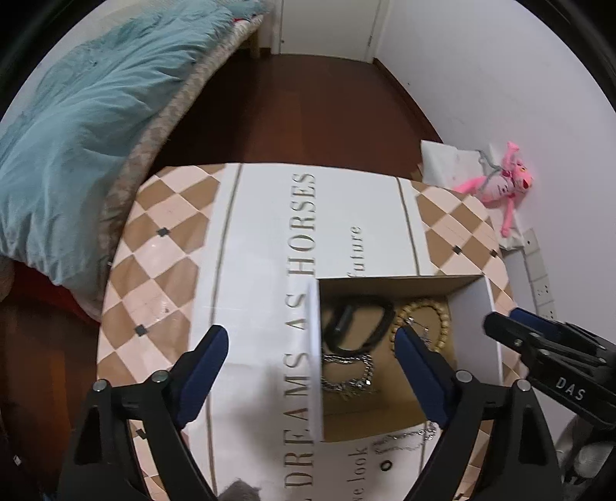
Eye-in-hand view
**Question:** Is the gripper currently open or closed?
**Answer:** The gripper is open.

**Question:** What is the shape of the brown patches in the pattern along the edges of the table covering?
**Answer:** Diamond-shaped

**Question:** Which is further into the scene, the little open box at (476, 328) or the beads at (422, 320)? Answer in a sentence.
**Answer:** Out of the little open box at (476, 328) and the beads at (422, 320), the one further from the camera is the beads.

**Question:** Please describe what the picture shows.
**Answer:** A gripper with dark blue finger pads is positioned above a table with a printed covering, on which an open container holds a black band and several pieces of jewellery, while a bed and a pink plush toy are visible in the background.

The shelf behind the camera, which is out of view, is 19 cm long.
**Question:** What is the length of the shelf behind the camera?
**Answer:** 19 cm

